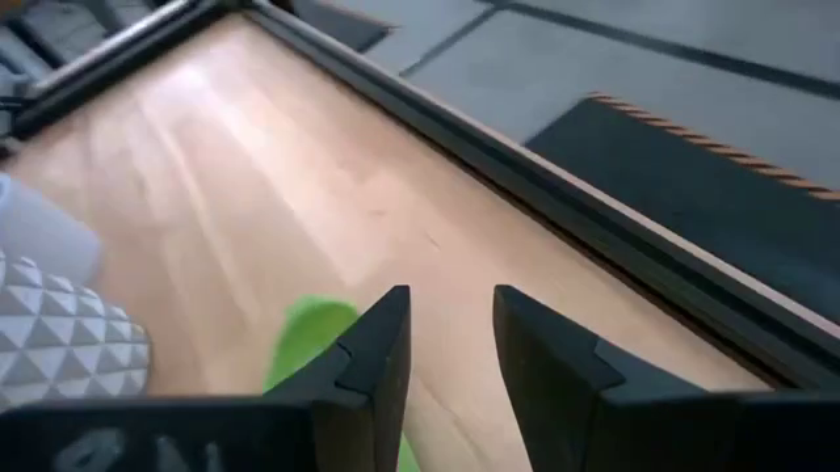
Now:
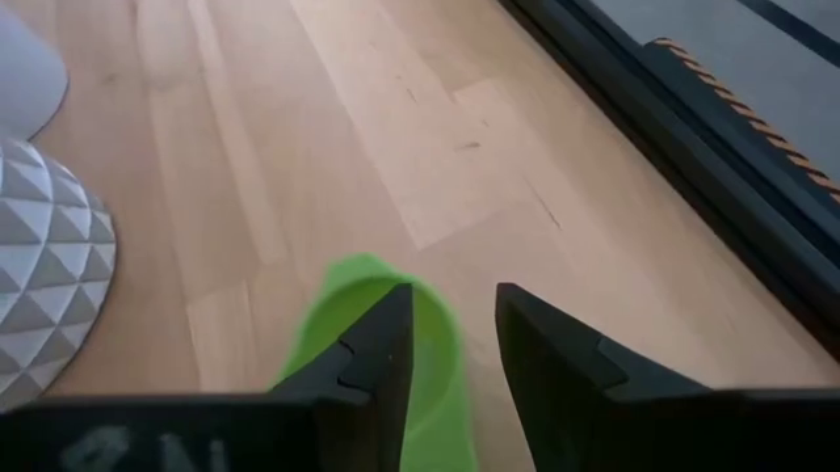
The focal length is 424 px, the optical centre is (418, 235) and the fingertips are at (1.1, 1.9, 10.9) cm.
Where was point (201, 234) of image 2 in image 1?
[206, 319]
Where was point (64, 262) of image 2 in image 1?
[117, 356]
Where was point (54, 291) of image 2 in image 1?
[112, 376]
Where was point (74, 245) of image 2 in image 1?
[121, 345]
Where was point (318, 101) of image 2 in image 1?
[274, 214]
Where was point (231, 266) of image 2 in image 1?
[229, 334]
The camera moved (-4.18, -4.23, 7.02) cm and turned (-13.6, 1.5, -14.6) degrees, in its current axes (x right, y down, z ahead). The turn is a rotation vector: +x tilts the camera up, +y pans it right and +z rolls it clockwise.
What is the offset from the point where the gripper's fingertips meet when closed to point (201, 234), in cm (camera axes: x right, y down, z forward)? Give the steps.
Same point in image 1: (206, 319)
Lens distortion: small
Without the rotation = (206, 319) rotated by (13.6, -1.5, 14.6) degrees = (191, 161)
Disparity in y = 161 - 234 = -73 px
Pixels from centre = 161 - 235 = -74 px
Depth = (focal length * move down - pixels from centre * move ahead) / disparity = (424 * (-4.23) - (-74) * 7.02) / (-73) = (-1793.52 - (-519.48)) / (-73) = -1274.04 / (-73) = 17.5 cm
Right of the camera = (x - centre x) * depth / focal length = (201 - 418) * 17.5 / 424 = -9.0 cm
Down from the camera = (y - centre y) * depth / focal length = (234 - 235) * 17.5 / 424 = 0.0 cm
From the fingertips = (right, down, depth) - fingertips = (-9.0, 0.0, 17.5) - (1.1, 1.9, 10.9) = (-10.1, -1.9, 6.6) cm
Between the fingers? no
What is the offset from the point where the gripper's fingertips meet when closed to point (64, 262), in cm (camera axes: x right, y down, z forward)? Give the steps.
Same point in image 1: (117, 356)
Lens distortion: small
Without the rotation = (117, 356) rotated by (13.6, -1.5, 14.6) degrees = (97, 174)
Disparity in y = 174 - 262 = -88 px
Pixels from centre = 174 - 235 = -61 px
Depth = (focal length * move down - pixels from centre * move ahead) / disparity = (424 * (-4.23) - (-61) * 7.02) / (-88) = (-1793.52 - (-428.22)) / (-88) = -1365.3 / (-88) = 15.5 cm
Right of the camera: about -13.1 cm
Down from the camera: about 1.0 cm
From the fingertips = (right, down, depth) - fingertips = (-13.1, 1.0, 15.5) - (1.1, 1.9, 10.9) = (-14.2, -0.9, 4.6) cm
Between the fingers? no
